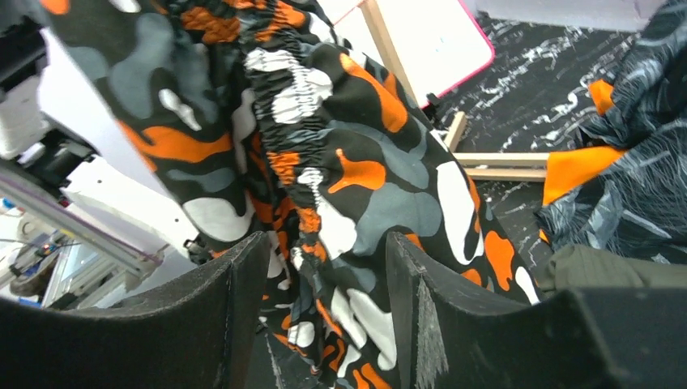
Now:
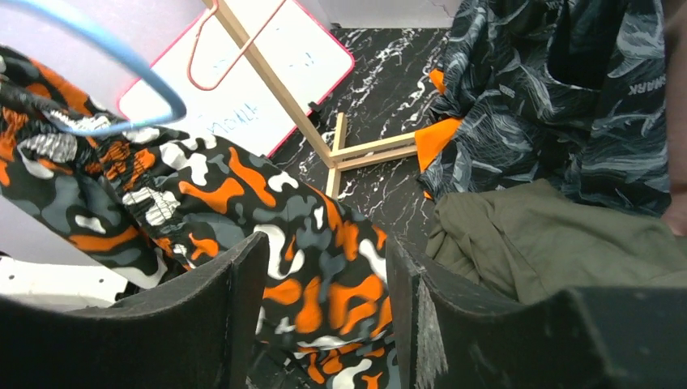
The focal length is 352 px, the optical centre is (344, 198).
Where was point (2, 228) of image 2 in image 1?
[123, 151]
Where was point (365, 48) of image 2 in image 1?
[512, 44]
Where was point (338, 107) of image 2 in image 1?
[459, 105]
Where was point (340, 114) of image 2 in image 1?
[460, 114]
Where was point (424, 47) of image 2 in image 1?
[591, 52]
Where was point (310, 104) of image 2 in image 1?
[429, 96]
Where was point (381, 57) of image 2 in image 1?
[529, 56]
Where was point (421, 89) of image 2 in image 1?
[572, 103]
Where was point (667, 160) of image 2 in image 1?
out of view
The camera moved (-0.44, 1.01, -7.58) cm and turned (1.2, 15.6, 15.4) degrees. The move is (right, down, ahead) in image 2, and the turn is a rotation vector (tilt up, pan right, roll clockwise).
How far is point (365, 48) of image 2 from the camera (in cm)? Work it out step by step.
Match in image 1: (512, 44)
Lens distortion: small
With the camera's turn undone = (512, 44) rotated by (-1.2, -15.6, -15.4) degrees = (365, 39)
Parallax in y = 39 - 48 = -9 px, too small to triangulate
Estimated depth ≈ 85.9 cm
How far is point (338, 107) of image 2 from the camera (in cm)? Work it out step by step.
Match in image 1: (459, 105)
Lens distortion: small
With the camera's turn undone = (459, 105) rotated by (-1.2, -15.6, -15.4) degrees = (334, 103)
Parallax in x = 334 - 338 = -4 px, too small to triangulate
Estimated depth ≈ 77.6 cm
